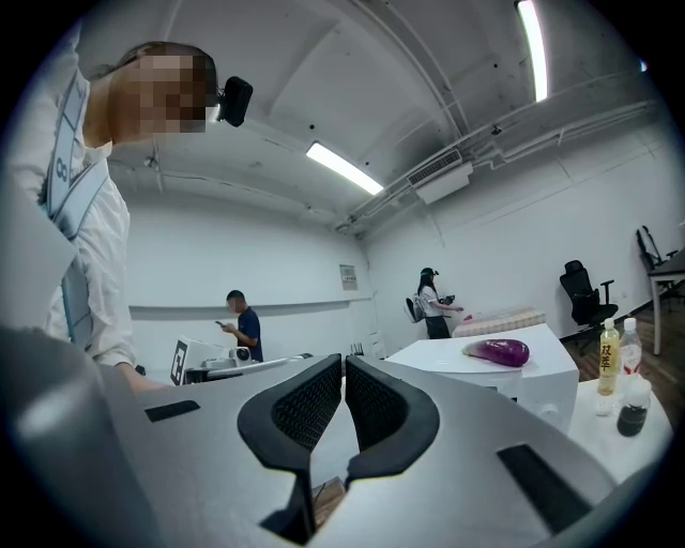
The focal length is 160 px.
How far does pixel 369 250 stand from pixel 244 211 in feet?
9.115

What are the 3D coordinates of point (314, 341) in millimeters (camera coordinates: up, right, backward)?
(-1093, -496, -2596)

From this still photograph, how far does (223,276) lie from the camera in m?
1.909

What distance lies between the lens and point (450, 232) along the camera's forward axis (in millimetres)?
2571

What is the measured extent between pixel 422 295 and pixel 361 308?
152.2 cm

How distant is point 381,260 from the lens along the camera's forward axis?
11.868ft

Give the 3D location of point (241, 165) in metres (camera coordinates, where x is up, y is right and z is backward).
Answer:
(1.587, -1.447, -1.793)

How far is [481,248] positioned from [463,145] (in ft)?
5.603

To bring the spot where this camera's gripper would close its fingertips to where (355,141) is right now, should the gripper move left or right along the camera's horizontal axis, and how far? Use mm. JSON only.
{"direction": "right", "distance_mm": 184}

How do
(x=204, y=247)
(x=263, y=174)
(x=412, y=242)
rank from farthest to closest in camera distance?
(x=412, y=242) → (x=263, y=174) → (x=204, y=247)

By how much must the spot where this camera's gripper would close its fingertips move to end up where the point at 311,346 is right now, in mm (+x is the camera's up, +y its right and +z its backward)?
(-1096, -518, -2437)

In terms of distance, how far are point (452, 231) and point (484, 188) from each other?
38.65 inches

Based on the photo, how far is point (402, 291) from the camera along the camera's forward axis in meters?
3.242

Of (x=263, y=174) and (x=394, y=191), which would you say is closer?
(x=263, y=174)

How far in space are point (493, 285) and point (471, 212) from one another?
129.2cm

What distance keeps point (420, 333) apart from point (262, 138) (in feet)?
13.211

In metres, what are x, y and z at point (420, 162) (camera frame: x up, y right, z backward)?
(2.056, 1.365, -2.366)

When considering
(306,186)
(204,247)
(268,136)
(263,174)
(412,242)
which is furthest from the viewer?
(412,242)

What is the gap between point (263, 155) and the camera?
177.1 centimetres

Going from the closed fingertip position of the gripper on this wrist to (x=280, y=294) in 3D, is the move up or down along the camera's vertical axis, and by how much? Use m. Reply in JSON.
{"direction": "down", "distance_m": 0.221}

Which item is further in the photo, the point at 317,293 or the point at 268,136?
the point at 317,293

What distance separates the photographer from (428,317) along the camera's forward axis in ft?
7.329

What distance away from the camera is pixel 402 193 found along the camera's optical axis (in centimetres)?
270.0

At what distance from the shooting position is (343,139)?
73.36 inches

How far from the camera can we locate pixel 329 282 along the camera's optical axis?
10.093ft

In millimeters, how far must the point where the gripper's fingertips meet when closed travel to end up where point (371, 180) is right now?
2341

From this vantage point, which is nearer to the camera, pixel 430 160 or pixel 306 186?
pixel 430 160
